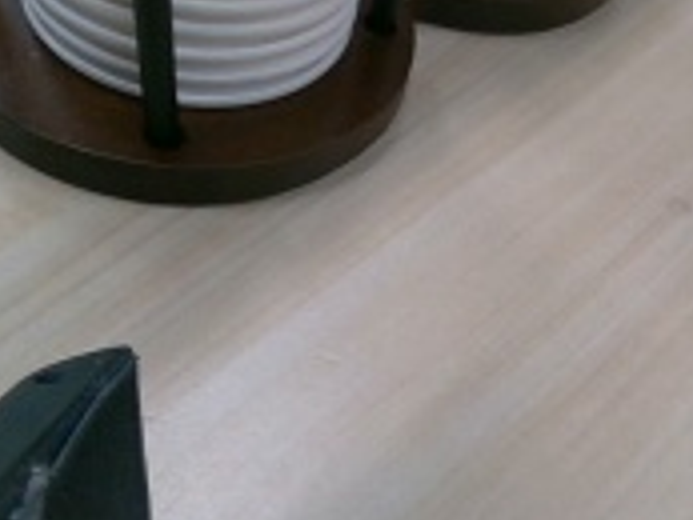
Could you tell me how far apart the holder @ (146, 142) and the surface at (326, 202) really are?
about 4 centimetres
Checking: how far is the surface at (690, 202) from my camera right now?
about 21 centimetres
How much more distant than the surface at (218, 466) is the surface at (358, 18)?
about 7 centimetres
